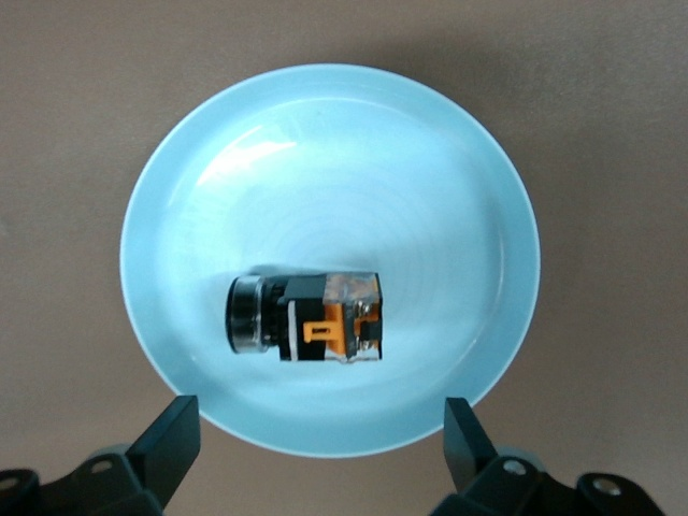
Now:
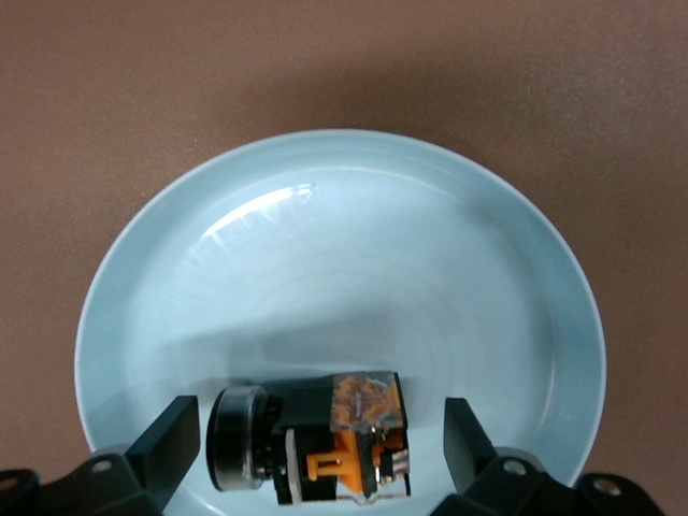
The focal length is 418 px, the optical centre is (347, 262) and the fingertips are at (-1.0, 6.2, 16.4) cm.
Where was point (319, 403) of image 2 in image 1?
[315, 284]
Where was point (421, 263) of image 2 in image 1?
[403, 185]
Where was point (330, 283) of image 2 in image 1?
[328, 196]
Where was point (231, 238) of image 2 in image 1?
[249, 154]
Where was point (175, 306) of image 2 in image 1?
[200, 210]
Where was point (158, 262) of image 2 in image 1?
[189, 171]
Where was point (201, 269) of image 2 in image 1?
[223, 179]
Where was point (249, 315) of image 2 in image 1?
[261, 219]
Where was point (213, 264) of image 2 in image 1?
[233, 176]
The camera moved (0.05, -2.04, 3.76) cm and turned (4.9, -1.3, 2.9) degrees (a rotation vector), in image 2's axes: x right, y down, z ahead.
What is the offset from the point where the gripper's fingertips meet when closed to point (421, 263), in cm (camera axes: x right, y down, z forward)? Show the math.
Match in image 1: (403, 185)
Lens distortion: small
Without the rotation = (403, 185) rotated by (-4.9, 1.3, -2.9) degrees = (409, 218)
Disparity in y = 218 - 263 = -45 px
Pixels from centre = 218 - 262 = -44 px
Depth = (focal length * move down - pixels from centre * move ahead) / disparity = (418 * (-2.04) - (-44) * 3.76) / (-45) = (-852.72 - (-165.44)) / (-45) = -687.28 / (-45) = 15.3 cm
Right of the camera = (x - centre x) * depth / focal length = (421 - 347) * 15.3 / 418 = 2.7 cm
Down from the camera = (y - centre y) * depth / focal length = (263 - 262) * 15.3 / 418 = 0.0 cm
Offset = (right, down, depth) - fingertips = (2.7, 0.0, 15.3) - (-1.0, 6.2, 16.4) = (3.7, -6.2, -1.1) cm
Between the fingers? no
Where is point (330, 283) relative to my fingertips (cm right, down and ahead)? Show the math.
Match in image 1: (328, 196)
Lens distortion: small
Without the rotation = (328, 196) rotated by (-4.9, 1.3, -2.9) degrees = (335, 233)
Disparity in y = 233 - 283 = -50 px
Pixels from centre = 233 - 262 = -29 px
Depth = (focal length * move down - pixels from centre * move ahead) / disparity = (418 * (-2.04) - (-29) * 3.76) / (-50) = (-852.72 - (-109.04)) / (-50) = -743.68 / (-50) = 14.9 cm
Right of the camera = (x - centre x) * depth / focal length = (330 - 347) * 14.9 / 418 = -0.6 cm
Down from the camera = (y - centre y) * depth / focal length = (283 - 262) * 14.9 / 418 = 0.7 cm
Offset = (right, down, depth) - fingertips = (-0.6, 0.7, 14.9) - (-1.0, 6.2, 16.4) = (0.4, -5.5, -1.5) cm
Between the fingers? no
